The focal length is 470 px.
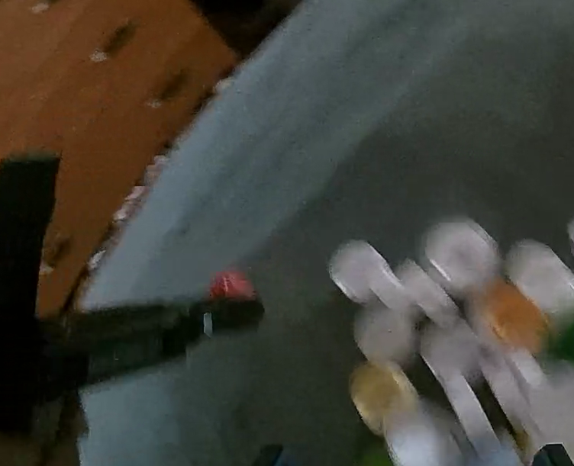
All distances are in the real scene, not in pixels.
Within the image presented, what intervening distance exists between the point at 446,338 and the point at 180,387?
0.191m

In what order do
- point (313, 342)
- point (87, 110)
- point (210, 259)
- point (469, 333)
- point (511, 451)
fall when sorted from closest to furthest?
point (511, 451) < point (469, 333) < point (313, 342) < point (210, 259) < point (87, 110)

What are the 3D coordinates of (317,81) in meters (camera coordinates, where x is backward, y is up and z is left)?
(-0.384, 0.129, -0.020)

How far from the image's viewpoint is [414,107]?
317mm

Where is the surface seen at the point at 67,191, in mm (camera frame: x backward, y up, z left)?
(-925, 108, 474)

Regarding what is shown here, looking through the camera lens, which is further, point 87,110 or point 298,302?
point 87,110

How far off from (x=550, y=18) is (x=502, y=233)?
0.649 feet

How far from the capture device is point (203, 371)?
30.5cm

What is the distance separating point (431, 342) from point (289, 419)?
0.096m

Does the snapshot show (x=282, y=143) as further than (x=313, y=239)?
Yes

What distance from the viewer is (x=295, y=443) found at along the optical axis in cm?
24.4

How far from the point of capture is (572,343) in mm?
165

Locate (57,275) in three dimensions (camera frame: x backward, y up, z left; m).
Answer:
(-0.965, -0.067, 0.524)

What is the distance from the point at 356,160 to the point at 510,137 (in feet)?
0.343

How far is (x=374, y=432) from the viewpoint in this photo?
0.731 feet

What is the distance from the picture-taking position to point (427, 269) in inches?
9.69

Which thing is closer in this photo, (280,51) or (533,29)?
(533,29)

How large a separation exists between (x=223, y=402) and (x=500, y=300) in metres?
0.182

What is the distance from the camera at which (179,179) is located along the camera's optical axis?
0.425 metres

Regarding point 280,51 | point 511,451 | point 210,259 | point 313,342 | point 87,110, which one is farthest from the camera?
point 87,110

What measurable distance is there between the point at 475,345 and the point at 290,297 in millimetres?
126

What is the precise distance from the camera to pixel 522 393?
169 millimetres

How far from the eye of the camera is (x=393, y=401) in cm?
20.8
